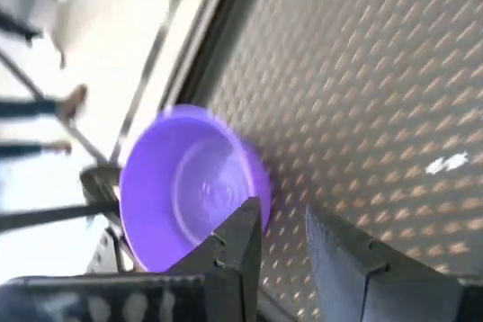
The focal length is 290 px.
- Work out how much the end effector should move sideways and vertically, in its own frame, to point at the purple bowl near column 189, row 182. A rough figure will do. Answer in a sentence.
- It's 7 cm to the left and 5 cm down in the gripper's frame.
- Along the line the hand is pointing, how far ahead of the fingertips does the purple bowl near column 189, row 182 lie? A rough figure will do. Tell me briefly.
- 13 cm from the fingertips.
